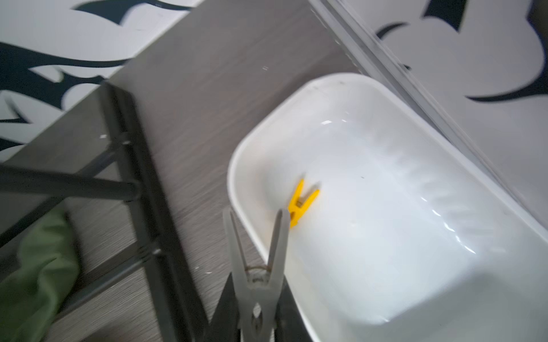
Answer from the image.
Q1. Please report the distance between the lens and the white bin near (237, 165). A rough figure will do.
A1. 187 millimeters.

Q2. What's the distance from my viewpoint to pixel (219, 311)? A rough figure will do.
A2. 62 millimeters.

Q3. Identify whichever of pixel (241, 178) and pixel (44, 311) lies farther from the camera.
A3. Pixel (44, 311).

